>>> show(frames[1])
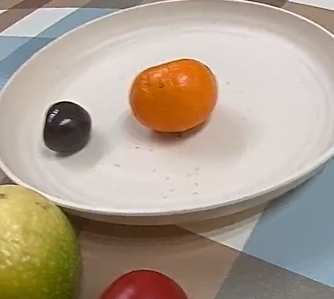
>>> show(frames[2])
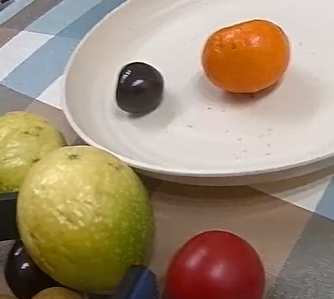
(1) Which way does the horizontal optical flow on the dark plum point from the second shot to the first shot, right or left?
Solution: Left
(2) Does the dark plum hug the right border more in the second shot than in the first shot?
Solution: Yes
